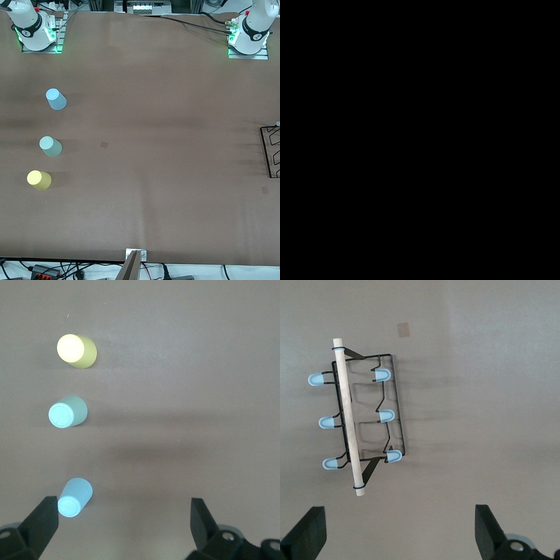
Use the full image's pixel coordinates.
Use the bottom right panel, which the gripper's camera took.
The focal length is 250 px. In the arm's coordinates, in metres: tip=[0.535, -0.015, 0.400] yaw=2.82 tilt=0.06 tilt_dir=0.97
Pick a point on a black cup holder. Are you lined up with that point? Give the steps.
Black cup holder: at (363, 418)
Going straight down, the gripper lands at: (415, 416)
Gap right in the image: about -0.117 m
Gap up in the image: about -0.003 m
Image right, in the arm's axes = (cos(yaw), sin(yaw)) = (cos(2.82), sin(2.82)) = (-0.949, 0.316)
Image up, in the arm's axes = (-sin(yaw), cos(yaw)) = (-0.316, -0.949)
Move = gap right * image right + gap up * image up = -0.117 * (-0.949, 0.316) + (-0.003) * (-0.316, -0.949) = (0.112, -0.034) m
New position = tip + move = (0.535, -0.015) + (0.112, -0.034) = (0.647, -0.049) m
Distance to move = sqrt(0.112^2 + (-0.034)^2) = 0.117 m
Lined up (within 0.02 m)? 0.117 >= 0.02, so no
